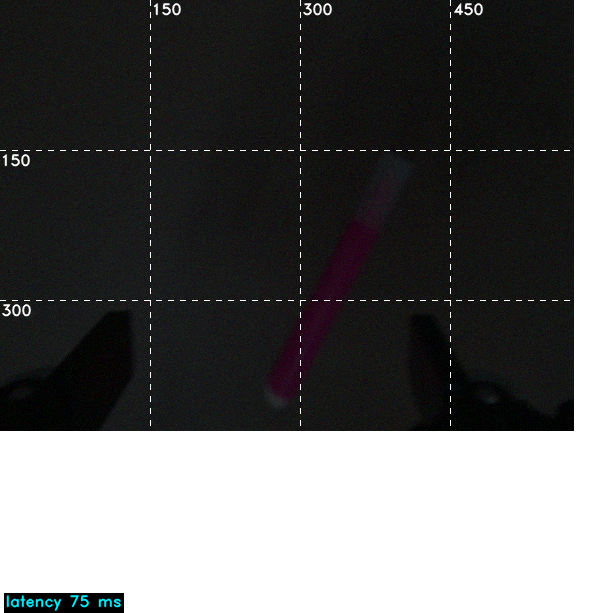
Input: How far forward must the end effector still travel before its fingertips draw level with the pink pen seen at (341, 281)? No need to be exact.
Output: 7 cm
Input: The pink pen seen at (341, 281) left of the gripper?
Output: no
